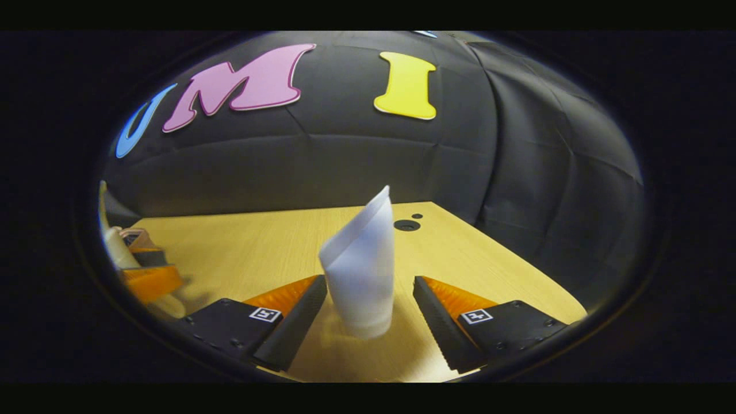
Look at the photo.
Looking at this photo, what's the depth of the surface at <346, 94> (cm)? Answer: Its depth is about 30.7 cm.
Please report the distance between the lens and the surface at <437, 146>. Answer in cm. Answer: 42.8 cm from the camera.
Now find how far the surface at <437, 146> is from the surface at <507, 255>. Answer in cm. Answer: Best guess: 34.0 cm.
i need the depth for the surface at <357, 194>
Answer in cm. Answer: About 44.3 cm.
